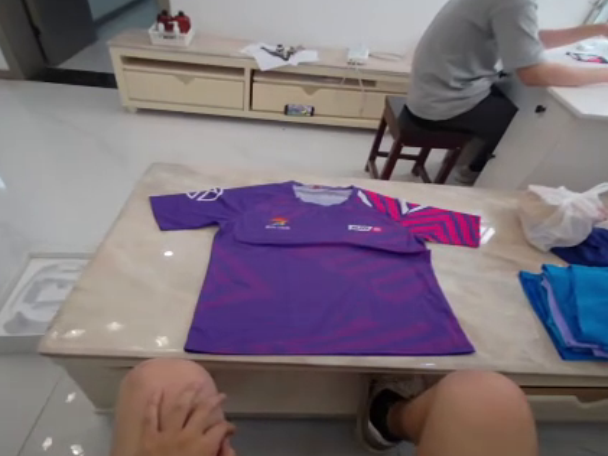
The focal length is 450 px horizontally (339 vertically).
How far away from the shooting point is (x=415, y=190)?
1233 mm

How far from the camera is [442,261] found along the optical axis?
1019 millimetres

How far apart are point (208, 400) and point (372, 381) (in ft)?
1.64

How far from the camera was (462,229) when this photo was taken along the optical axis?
1087 millimetres

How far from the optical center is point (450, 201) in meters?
1.19

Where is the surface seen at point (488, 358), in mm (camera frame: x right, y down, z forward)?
(321, 302, 766)

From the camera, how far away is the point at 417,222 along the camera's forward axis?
1.09m

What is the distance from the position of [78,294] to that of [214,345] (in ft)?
0.88

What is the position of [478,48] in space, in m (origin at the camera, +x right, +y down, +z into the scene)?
(0.543, -0.739, 1.395)

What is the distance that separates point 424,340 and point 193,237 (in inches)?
20.85

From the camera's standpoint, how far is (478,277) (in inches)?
38.37

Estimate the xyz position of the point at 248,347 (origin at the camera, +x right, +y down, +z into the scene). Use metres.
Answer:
(-0.092, 0.266, 0.747)

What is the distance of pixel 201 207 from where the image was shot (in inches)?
41.35

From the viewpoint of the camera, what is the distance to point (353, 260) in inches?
37.03

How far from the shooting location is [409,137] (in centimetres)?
172.6
